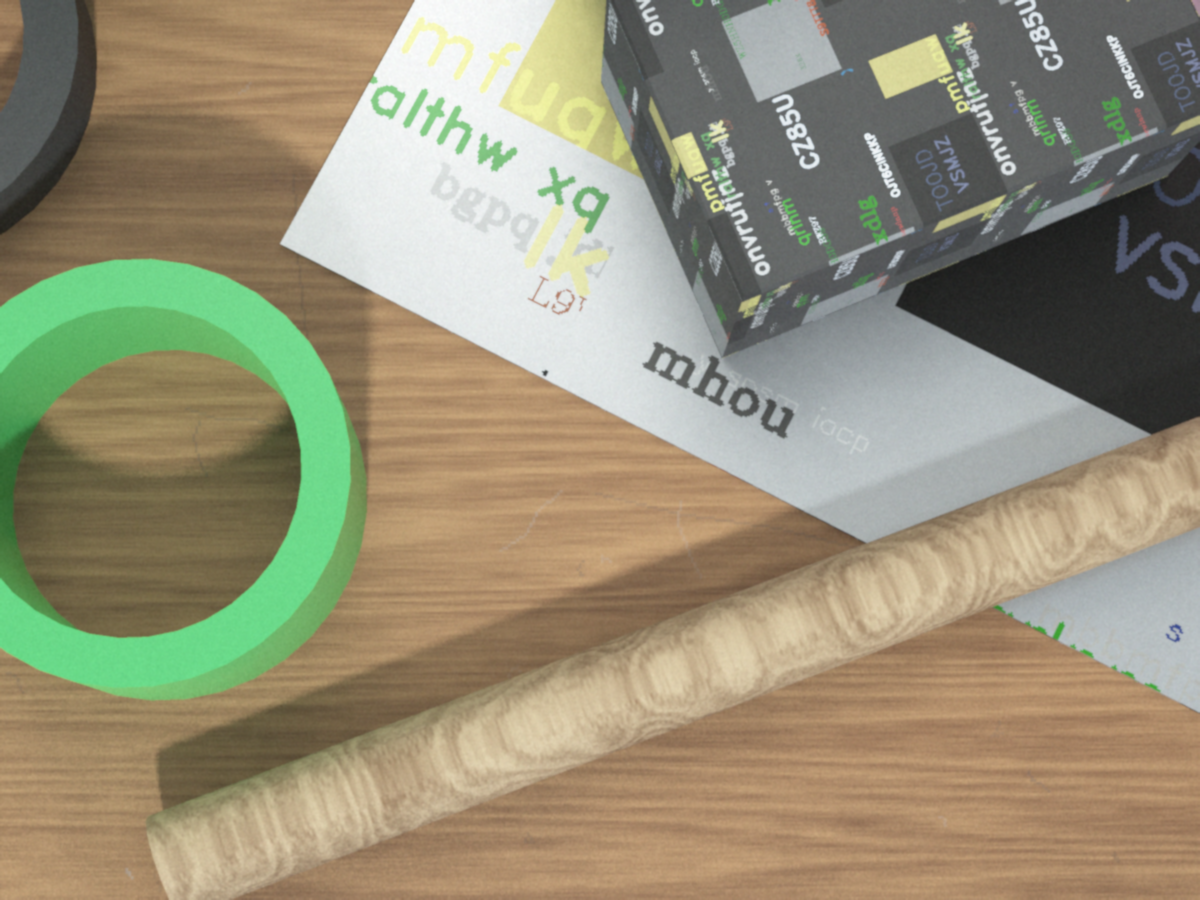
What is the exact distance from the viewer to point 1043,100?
52.2 centimetres

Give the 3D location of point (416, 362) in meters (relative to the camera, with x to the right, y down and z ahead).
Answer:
(-0.046, -0.022, 0.576)

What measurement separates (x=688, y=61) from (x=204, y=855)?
212 millimetres

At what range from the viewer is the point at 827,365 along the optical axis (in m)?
0.576

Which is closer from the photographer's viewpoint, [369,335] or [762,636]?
[762,636]

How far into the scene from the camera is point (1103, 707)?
0.565 metres

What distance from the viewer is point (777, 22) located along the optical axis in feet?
1.720

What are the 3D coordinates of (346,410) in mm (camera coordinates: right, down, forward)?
(-63, -10, 573)

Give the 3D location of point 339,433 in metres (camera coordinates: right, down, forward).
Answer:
(-0.059, -0.004, 0.524)

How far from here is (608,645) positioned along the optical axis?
0.545 meters

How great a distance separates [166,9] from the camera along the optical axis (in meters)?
0.590

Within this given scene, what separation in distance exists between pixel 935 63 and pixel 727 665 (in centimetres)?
14.6

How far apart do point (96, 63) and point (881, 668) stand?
24.9 centimetres

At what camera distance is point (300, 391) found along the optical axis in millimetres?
525

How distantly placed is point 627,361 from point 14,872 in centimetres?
19.3

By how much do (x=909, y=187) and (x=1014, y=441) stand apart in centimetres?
8.6

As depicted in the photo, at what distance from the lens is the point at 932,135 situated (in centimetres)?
52.0

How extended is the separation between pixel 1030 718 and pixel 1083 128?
145mm

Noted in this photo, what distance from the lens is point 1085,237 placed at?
0.583 m

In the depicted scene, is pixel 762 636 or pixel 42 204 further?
pixel 42 204

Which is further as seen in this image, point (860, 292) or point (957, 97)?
point (860, 292)
